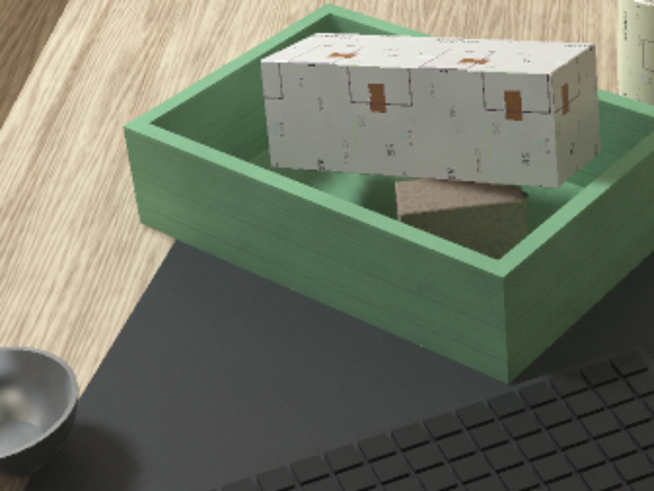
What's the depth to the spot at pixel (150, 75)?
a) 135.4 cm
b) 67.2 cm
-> a
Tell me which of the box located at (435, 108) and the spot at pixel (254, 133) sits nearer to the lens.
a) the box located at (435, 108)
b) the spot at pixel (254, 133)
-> a
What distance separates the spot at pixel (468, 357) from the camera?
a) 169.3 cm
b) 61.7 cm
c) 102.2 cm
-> c
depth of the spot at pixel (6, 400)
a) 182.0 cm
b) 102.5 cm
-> b
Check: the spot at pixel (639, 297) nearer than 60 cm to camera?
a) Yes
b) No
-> b
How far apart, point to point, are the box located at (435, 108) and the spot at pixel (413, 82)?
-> 2.0 cm
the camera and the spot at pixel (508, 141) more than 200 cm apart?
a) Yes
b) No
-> b
